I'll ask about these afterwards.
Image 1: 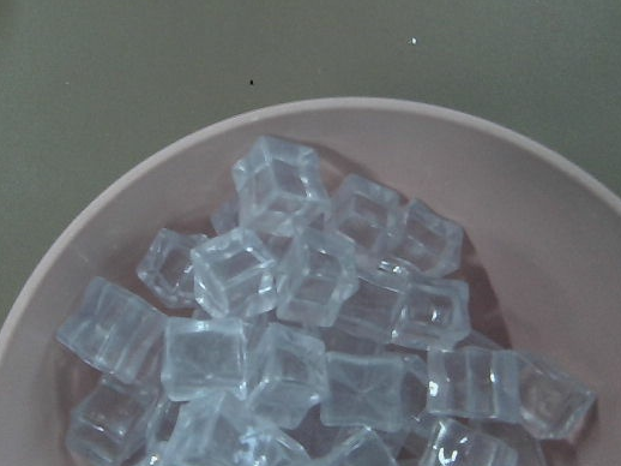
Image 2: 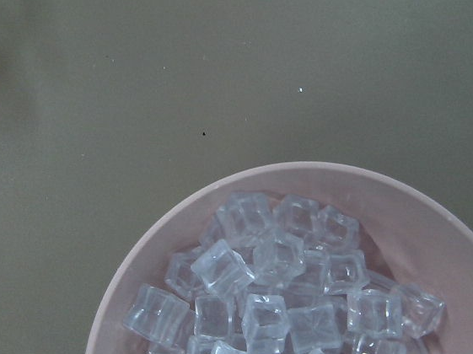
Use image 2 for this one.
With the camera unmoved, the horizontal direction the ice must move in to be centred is left.
